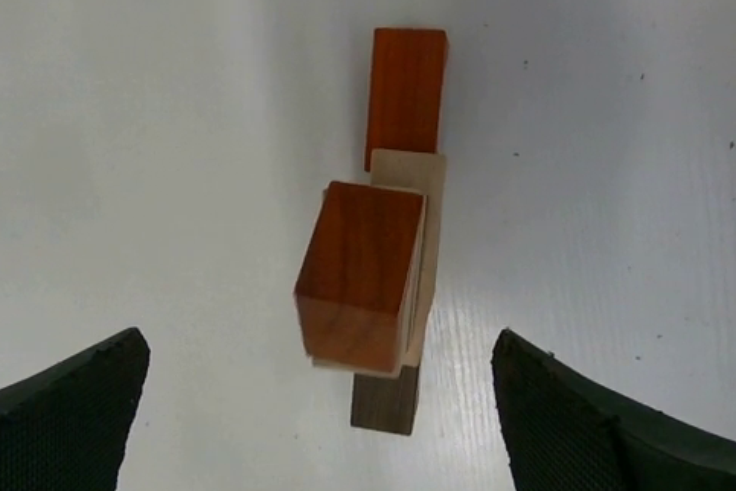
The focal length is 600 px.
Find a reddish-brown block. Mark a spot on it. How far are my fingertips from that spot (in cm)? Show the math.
Where the fingertips would meet: at (315, 340), depth: about 14.9 cm
Reddish-brown block: at (409, 55), depth: about 24.5 cm
Ahead = object depth - fingertip depth = 24.5 - 14.9 = 9.6 cm
Right of the fingertips: about 3.4 cm
Down from the fingertips: about -10.6 cm
Distance = sqrt(ahead^2 + right^2 + down^2) = sqrt(9.6^2 + 3.4^2 + (-10.6)^2) = 14.7 cm
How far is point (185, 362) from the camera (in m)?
0.331
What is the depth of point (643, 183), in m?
0.263
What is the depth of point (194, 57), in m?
0.294
